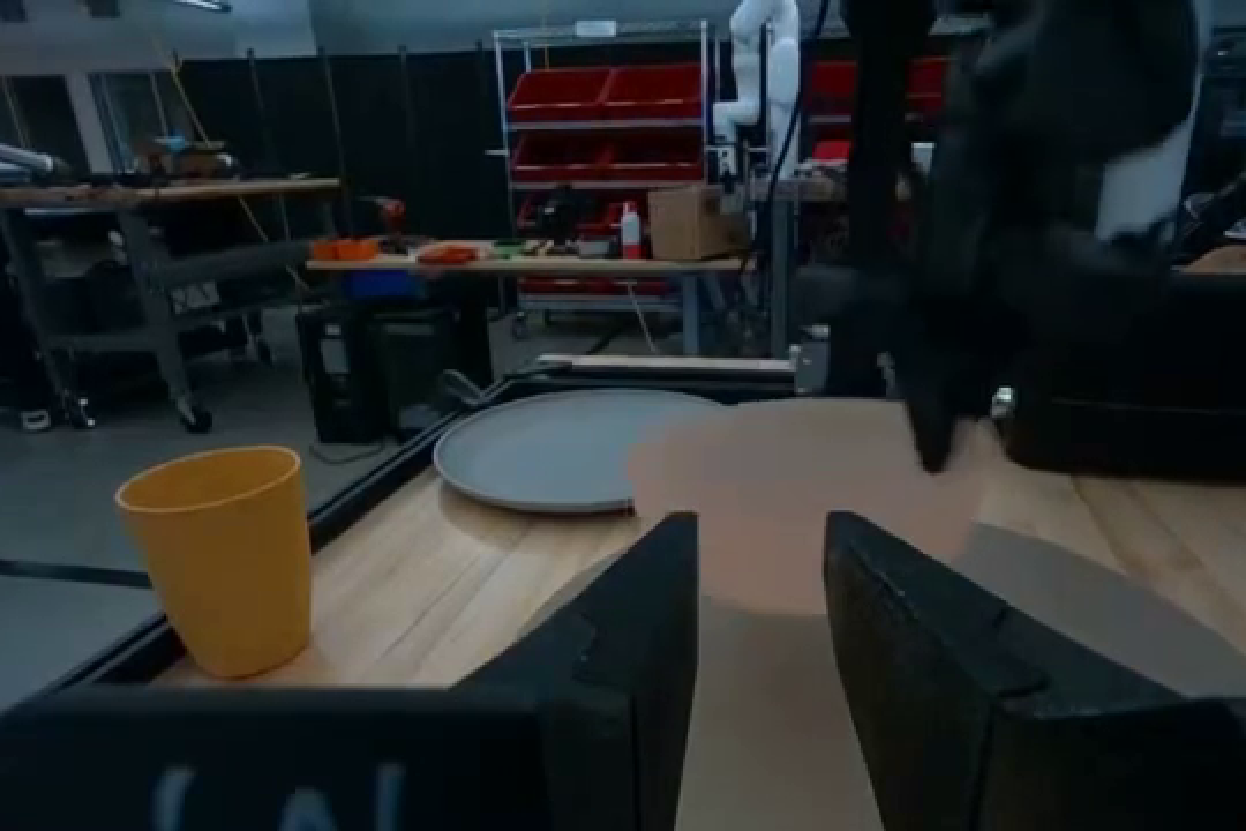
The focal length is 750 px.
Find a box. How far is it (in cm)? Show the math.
Position in the image: (697, 231)
Edge pixels: (652, 225), (747, 219)
Size in the image = sqrt((747 - 652)^2 + (225 - 219)^2) = 95 px
Actual size: about 37.3 cm
Distance from the camera = focal length * actual size / size in the image = 750 * 37.3 / 95 = 294.5 cm
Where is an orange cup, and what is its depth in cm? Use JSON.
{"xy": [211, 506], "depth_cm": 34.2}
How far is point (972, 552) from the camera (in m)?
0.484
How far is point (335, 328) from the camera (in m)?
3.117
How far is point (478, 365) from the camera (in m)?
3.358
